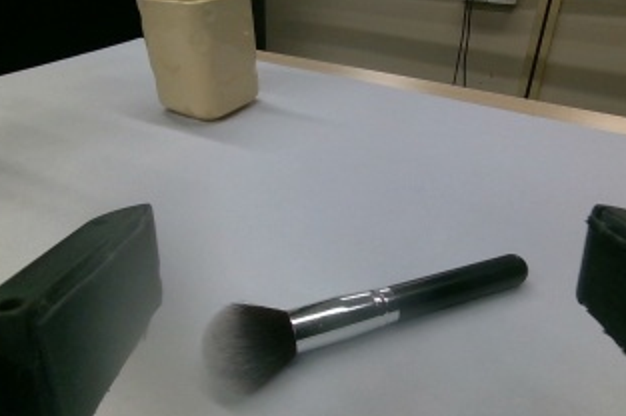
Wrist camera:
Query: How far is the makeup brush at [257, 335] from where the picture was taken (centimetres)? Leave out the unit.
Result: 18
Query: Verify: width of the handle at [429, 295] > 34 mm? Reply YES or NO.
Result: NO
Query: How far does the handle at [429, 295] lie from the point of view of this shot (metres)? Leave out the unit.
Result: 0.21
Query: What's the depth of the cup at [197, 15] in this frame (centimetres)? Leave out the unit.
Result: 36
